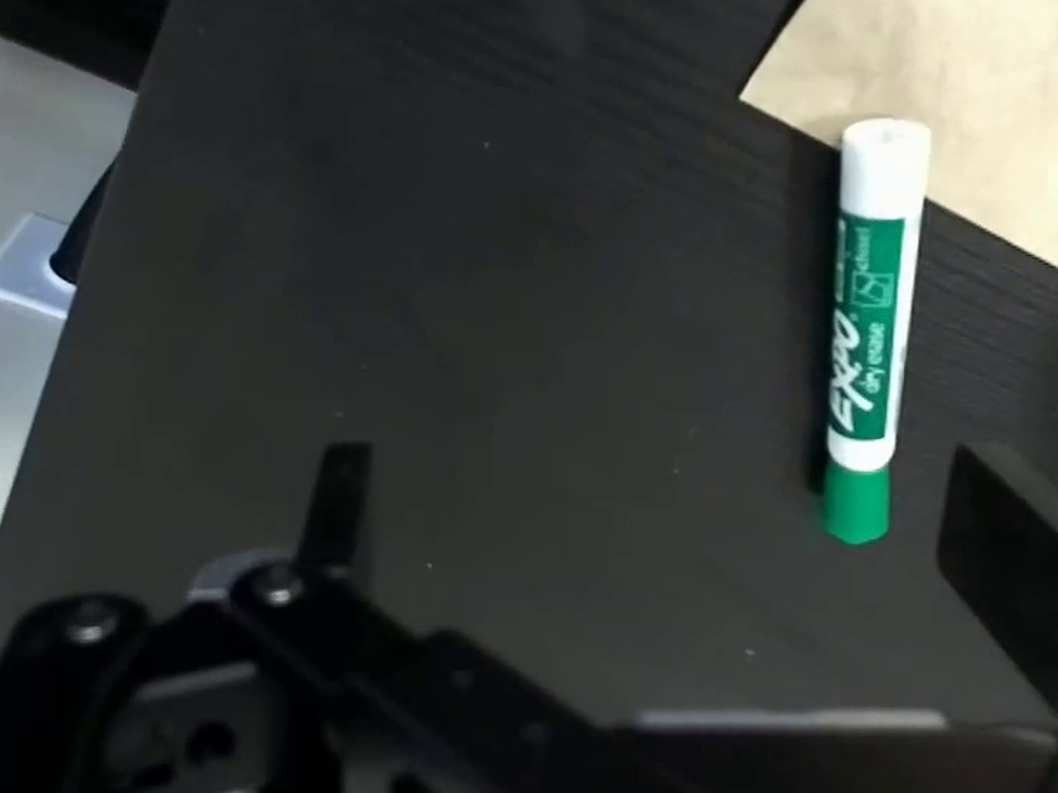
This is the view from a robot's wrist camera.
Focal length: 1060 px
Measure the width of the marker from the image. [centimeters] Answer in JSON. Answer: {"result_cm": 1.7}
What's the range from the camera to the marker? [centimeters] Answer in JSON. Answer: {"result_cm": 23.5}
